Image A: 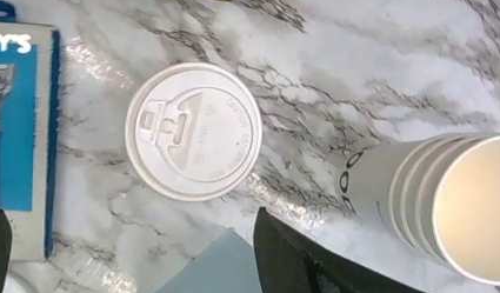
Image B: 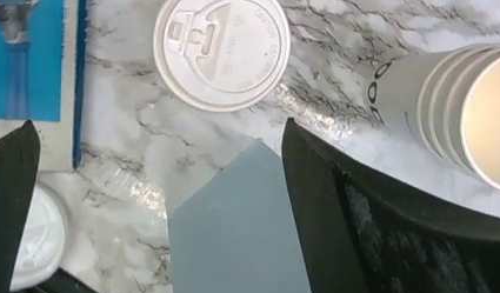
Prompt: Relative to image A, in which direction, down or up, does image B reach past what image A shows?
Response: down

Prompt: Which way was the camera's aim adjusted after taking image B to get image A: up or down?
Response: up

